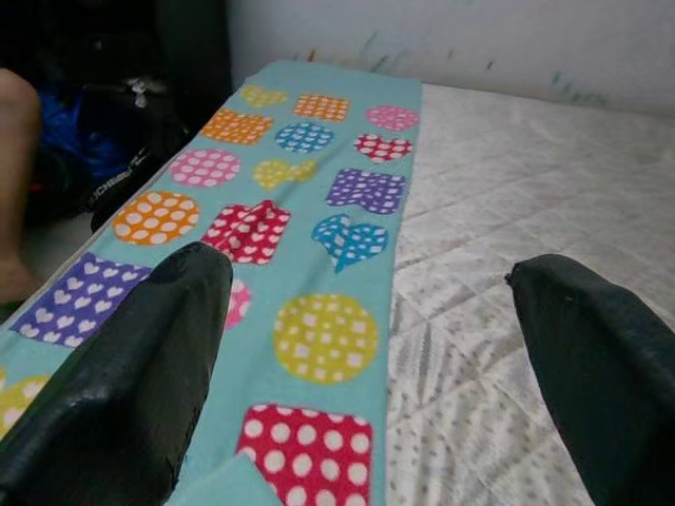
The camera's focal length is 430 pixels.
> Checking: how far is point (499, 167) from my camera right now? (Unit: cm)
91.8 cm
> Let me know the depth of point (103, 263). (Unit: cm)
61.0 cm
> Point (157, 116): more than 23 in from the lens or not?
yes
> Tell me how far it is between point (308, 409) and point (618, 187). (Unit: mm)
806 mm
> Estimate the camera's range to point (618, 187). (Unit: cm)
88.9 cm
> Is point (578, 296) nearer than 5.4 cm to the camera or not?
no
